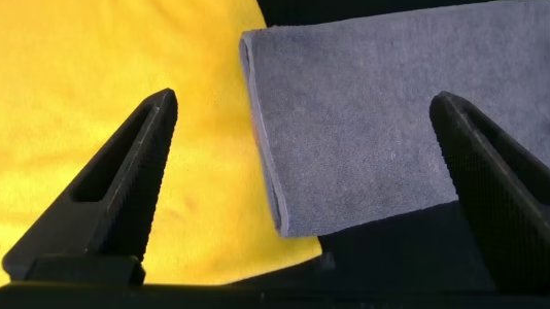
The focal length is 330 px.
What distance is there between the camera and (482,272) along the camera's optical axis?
308 mm

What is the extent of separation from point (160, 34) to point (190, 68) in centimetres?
3.7

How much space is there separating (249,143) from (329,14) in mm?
143

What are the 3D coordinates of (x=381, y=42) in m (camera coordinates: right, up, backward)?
(0.100, 0.105, -0.310)

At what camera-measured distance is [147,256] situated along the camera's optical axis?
0.244 metres

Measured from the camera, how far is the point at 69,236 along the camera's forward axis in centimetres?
7.1

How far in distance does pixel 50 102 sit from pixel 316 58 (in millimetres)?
217

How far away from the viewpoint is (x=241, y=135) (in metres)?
0.271

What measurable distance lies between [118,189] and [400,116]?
272mm

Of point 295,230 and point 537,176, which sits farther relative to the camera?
point 295,230

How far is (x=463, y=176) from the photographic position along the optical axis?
0.349 feet

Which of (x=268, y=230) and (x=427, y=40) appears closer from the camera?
(x=268, y=230)

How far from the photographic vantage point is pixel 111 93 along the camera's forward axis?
0.828 feet

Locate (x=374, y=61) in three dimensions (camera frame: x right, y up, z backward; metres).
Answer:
(0.091, 0.086, -0.306)

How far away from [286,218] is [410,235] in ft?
0.396

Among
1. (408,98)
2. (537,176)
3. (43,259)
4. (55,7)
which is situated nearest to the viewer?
(43,259)

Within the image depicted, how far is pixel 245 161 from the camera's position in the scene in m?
0.269

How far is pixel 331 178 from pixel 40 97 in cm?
23.5

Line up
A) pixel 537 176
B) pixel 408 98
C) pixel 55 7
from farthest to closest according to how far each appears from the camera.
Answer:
1. pixel 408 98
2. pixel 55 7
3. pixel 537 176

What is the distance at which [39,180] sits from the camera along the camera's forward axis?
0.770ft

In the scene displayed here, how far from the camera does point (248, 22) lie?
28.2 cm

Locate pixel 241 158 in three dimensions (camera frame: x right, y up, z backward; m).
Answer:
(-0.027, -0.003, -0.269)

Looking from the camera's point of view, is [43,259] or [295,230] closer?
[43,259]
